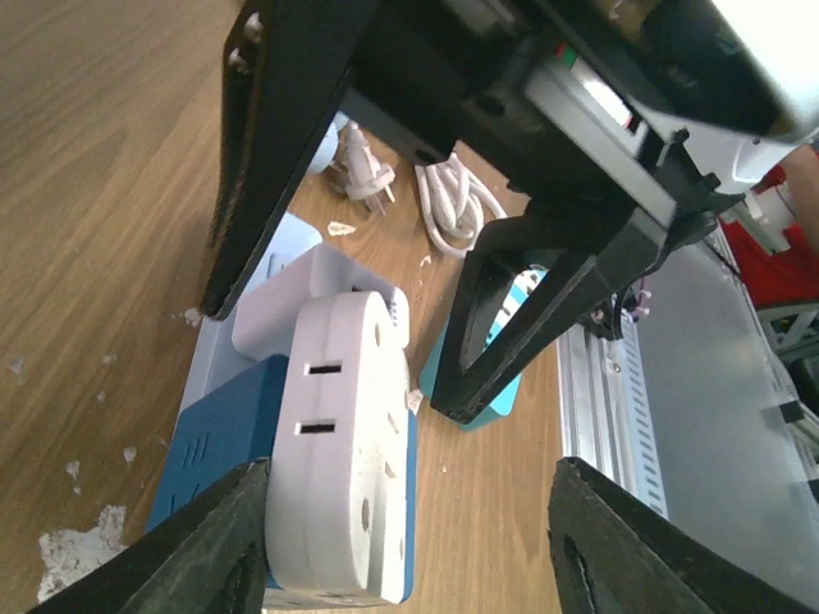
Which way is the white adapter seen at (x=337, y=491) from the gripper, left or right? Answer: Left.
Camera-to-white adapter seen at (x=337, y=491) range? A rough figure will do. Answer: Approximately 9 cm.
